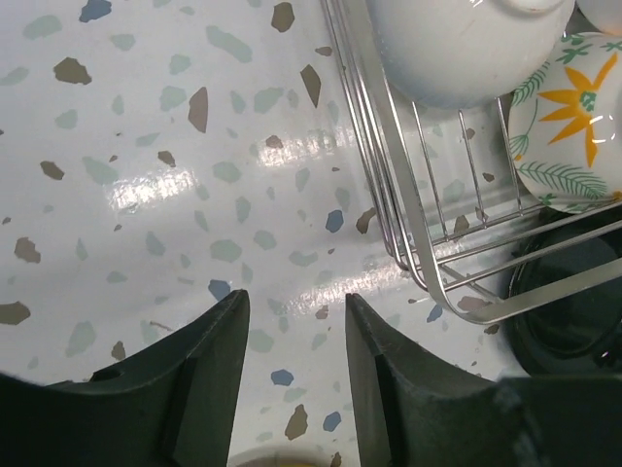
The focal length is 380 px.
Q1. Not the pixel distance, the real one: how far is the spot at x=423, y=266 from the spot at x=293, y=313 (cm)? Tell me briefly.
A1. roughly 12 centimeters

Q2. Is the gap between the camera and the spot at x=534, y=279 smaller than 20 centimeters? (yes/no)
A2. no

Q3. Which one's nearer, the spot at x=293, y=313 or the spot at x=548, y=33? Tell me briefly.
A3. That would be the spot at x=548, y=33.

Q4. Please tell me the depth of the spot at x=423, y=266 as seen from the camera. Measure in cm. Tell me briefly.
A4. I'd estimate 16 centimeters.

